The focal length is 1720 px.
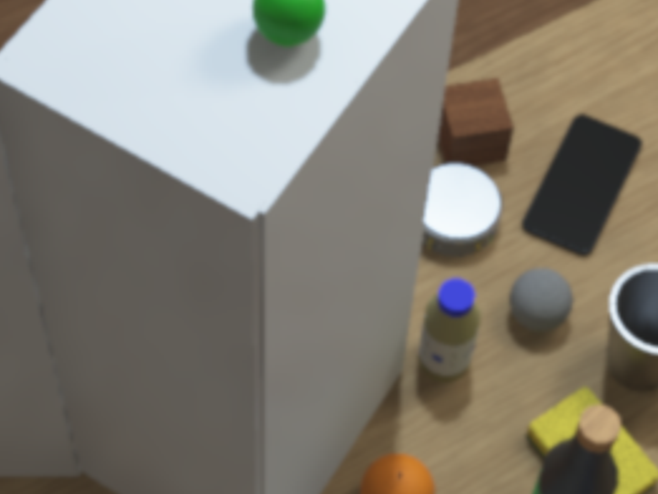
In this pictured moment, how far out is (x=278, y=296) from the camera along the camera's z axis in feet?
3.41

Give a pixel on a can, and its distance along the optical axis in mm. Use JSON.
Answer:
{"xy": [460, 210], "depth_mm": 1576}

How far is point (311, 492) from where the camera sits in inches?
56.51

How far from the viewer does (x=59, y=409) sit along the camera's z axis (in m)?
1.35

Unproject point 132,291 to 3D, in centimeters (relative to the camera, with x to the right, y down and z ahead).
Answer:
(-12.6, 2.8, 110.3)

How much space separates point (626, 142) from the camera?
165.2 cm

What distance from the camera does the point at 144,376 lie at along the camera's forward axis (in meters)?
1.21

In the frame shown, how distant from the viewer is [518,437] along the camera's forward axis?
150.4cm

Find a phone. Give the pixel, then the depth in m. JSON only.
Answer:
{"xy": [581, 185], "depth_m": 1.626}

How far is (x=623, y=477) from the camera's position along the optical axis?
4.797 ft

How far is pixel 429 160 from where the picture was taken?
1223 mm
